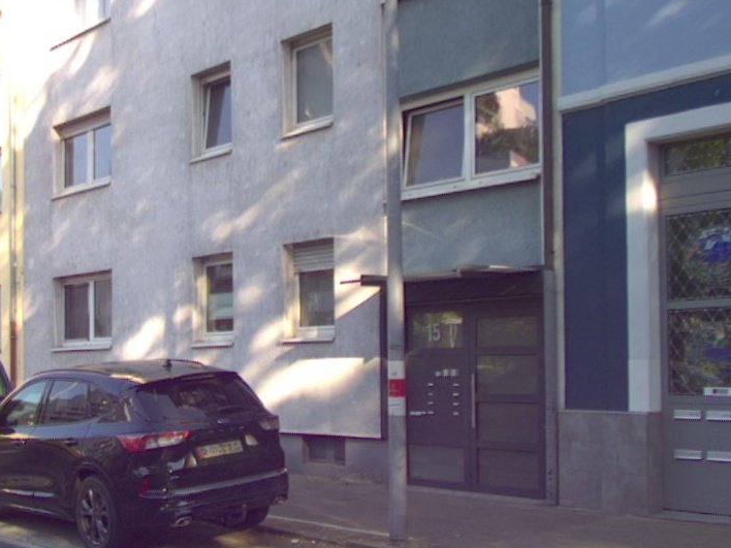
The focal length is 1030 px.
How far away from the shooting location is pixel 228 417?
889 cm

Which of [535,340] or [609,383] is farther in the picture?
[535,340]

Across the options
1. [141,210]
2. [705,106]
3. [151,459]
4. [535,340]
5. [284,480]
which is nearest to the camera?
[151,459]

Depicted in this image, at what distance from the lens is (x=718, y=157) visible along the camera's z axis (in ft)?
35.1

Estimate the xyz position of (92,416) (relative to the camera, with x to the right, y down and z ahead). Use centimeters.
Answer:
(-243, 123, 891)

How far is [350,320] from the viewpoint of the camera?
13350 millimetres

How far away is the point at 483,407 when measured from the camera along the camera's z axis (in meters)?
12.4

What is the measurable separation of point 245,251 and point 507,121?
4055mm

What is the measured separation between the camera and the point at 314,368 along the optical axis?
13727mm

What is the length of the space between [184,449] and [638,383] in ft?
15.4

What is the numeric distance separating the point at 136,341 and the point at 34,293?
3.47m

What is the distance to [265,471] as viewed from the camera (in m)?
8.92

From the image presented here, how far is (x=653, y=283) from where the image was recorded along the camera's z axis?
426 inches

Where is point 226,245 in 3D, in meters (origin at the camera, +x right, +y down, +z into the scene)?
(-2.04, -0.42, 15.08)

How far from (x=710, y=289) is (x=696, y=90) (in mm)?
1831

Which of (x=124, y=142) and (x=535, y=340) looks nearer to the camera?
(x=535, y=340)

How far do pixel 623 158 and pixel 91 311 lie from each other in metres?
10.1

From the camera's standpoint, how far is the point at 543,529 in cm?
971

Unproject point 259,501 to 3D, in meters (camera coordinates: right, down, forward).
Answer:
(-0.91, 1.89, 8.77)

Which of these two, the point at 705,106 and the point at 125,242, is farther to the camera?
the point at 125,242

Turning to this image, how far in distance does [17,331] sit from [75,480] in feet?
36.7

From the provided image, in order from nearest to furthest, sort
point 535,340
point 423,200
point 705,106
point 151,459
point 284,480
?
1. point 151,459
2. point 284,480
3. point 705,106
4. point 535,340
5. point 423,200

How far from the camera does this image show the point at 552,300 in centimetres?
1142
